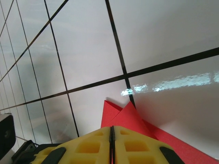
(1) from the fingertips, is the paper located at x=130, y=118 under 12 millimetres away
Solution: No
